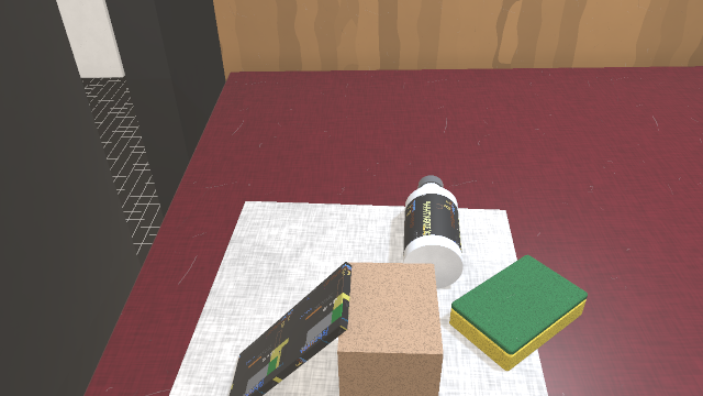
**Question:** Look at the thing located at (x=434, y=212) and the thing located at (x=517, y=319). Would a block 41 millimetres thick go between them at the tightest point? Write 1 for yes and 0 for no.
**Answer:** 0

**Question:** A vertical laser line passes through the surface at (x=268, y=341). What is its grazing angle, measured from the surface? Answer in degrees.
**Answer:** 41 degrees

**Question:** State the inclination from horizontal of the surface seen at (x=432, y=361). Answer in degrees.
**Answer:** 90 degrees

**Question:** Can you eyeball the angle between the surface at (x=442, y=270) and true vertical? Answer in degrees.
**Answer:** 0 degrees

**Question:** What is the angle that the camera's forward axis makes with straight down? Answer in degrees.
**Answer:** 54 degrees

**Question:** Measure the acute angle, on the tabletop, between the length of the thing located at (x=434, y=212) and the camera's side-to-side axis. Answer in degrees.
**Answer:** 84 degrees

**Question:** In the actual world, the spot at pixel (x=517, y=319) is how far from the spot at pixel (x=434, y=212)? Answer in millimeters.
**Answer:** 140 millimetres

